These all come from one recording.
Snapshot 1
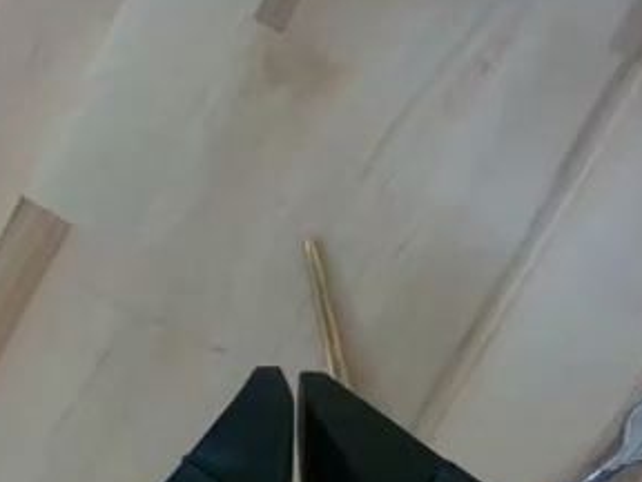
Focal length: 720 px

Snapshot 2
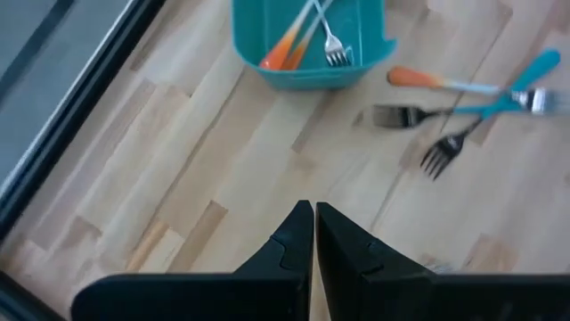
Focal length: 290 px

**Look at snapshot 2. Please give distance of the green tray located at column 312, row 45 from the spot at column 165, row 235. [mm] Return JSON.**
{"result_mm": 274}

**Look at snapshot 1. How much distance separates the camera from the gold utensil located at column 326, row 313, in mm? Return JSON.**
{"result_mm": 256}

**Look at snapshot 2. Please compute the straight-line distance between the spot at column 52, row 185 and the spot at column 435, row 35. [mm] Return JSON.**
{"result_mm": 481}

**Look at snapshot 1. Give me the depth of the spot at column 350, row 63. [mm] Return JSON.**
{"result_mm": 255}

